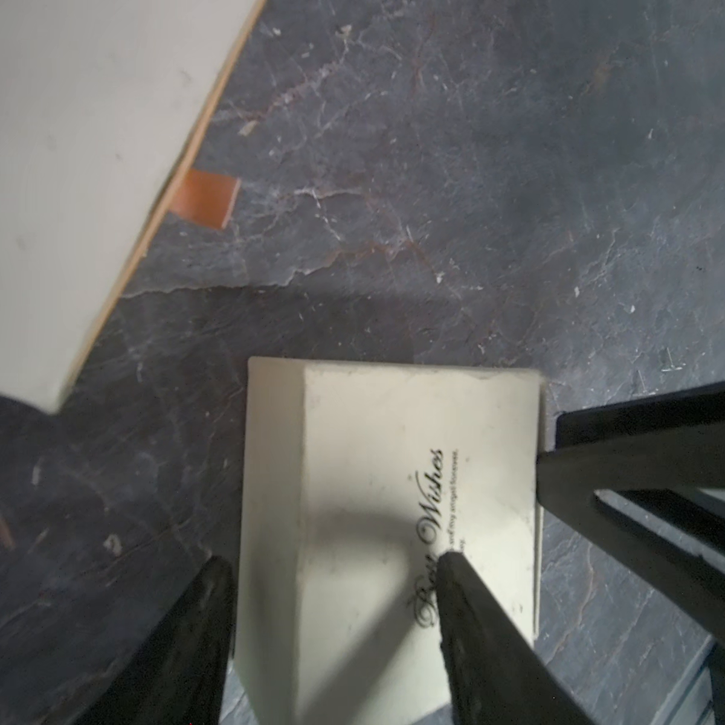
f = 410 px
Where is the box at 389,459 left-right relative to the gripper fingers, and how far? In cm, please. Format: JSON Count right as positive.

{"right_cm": 1.3}

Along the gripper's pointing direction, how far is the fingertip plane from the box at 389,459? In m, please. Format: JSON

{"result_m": 0.010}

